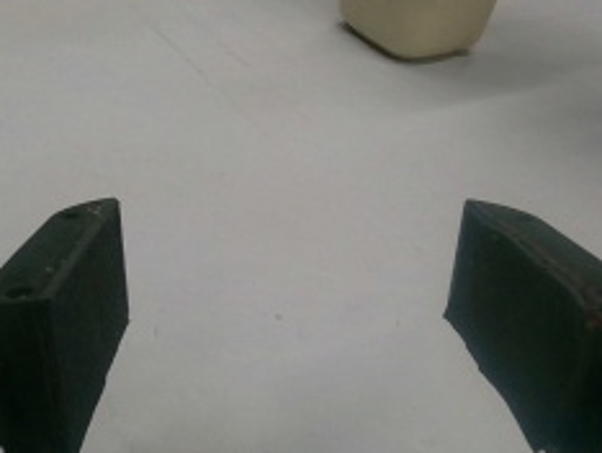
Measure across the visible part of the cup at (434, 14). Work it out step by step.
True size ~ 9.6 cm
Edges: (340, 14), (490, 14)
Apparent size = 490 - 340 = 150 px
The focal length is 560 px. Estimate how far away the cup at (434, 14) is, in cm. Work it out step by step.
Distance from the camera = focal length * true size / apparent size = 560 * 9.6 / 150 = 35.8 cm
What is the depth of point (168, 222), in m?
0.22
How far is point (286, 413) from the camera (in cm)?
17.1
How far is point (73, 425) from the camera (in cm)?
8.3
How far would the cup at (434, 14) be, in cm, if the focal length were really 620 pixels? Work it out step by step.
Distance from the camera = focal length * true size / apparent size = 620 * 9.6 / 150 = 39.7 cm
